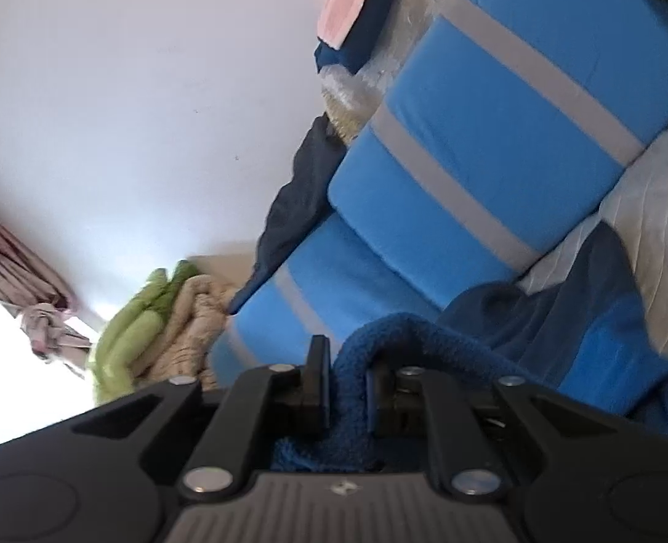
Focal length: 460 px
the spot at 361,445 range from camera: 0.099 m
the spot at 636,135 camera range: 0.472 m
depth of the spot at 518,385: 0.086 m
